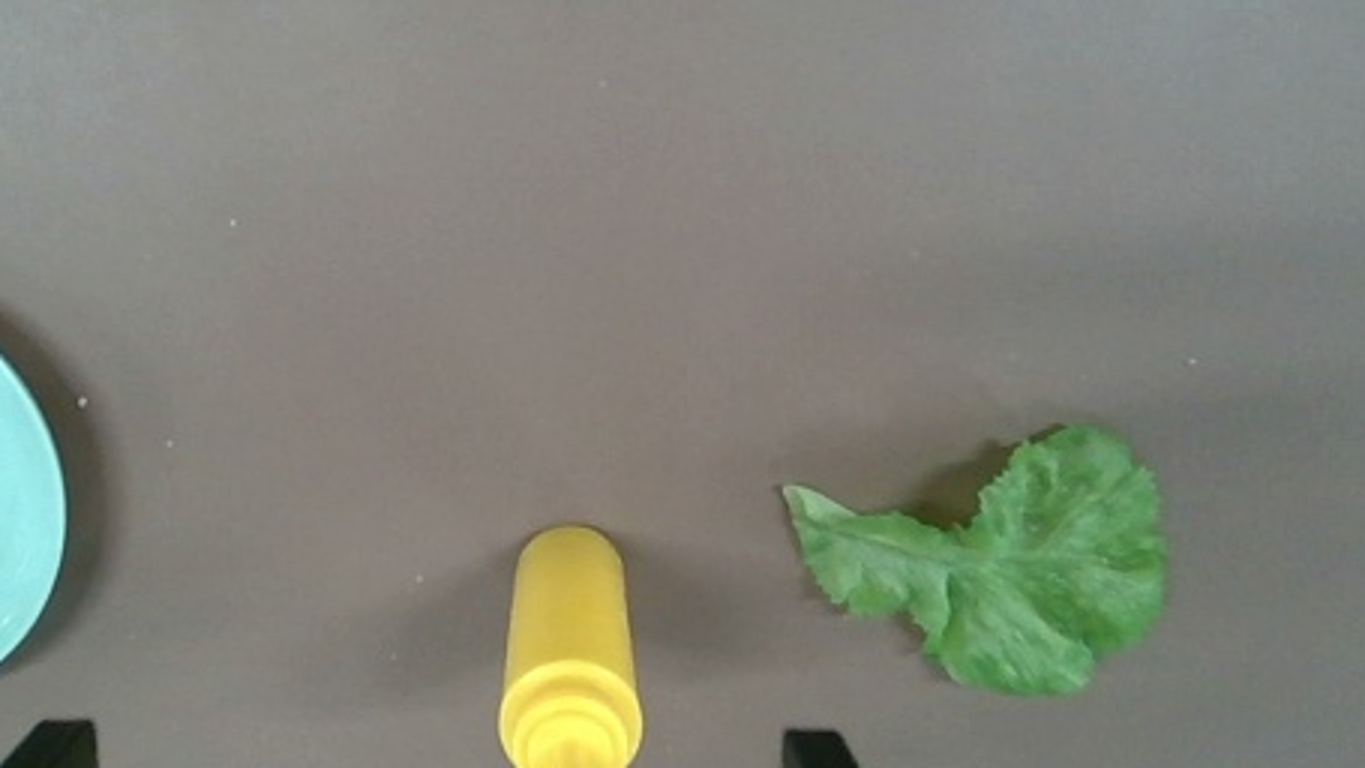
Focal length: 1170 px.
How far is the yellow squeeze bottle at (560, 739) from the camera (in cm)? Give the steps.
True span ≈ 4.6 cm
Edge pixels: (507, 755), (642, 715)
Apparent span = √((642 − 507)² + (755 − 715)²) = 141 px
Depth = focal length × true span / apparent span = 1170 × 4.6 / 141 = 38.2 cm
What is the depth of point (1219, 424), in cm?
49.5
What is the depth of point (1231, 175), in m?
0.474
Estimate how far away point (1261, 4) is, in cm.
46.0
